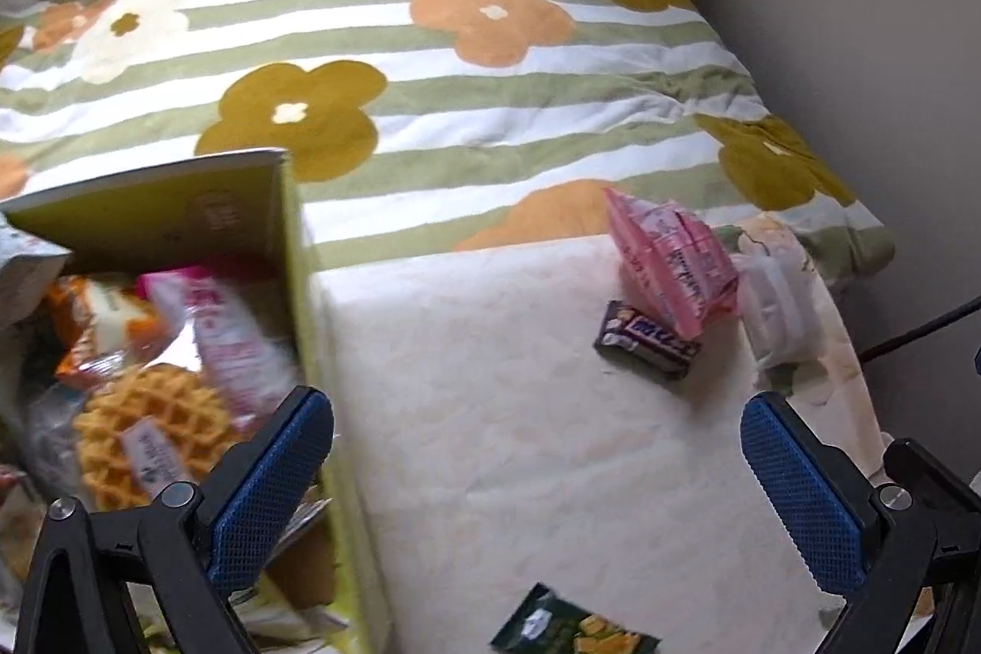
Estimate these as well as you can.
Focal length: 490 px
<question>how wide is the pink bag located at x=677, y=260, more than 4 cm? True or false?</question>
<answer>true</answer>
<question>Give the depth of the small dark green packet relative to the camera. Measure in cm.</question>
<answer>22.7 cm</answer>
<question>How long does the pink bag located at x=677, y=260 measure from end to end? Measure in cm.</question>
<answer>9.8 cm</answer>
